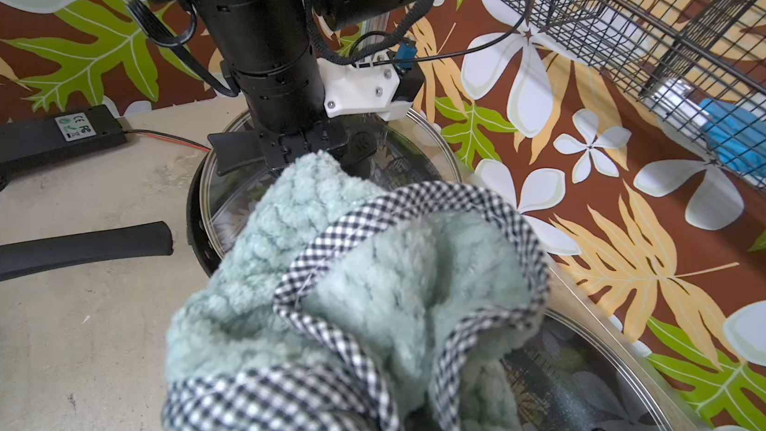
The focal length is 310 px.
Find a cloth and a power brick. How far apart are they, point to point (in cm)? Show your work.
Cloth: pixel (366, 292), depth ≈ 7.8 cm
Power brick: pixel (46, 139), depth ≈ 39.2 cm
Gap in the image plane ≈ 44.2 cm
Depth gap = 39.2 - 7.8 = 31.4 cm
Straight-line distance = sqrt(gap in the image plane^2 + depth gap^2) = sqrt(44.2^2 + 31.4^2) = 54.2 cm
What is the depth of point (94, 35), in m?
0.429
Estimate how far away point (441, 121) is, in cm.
64.9
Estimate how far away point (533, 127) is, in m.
0.499
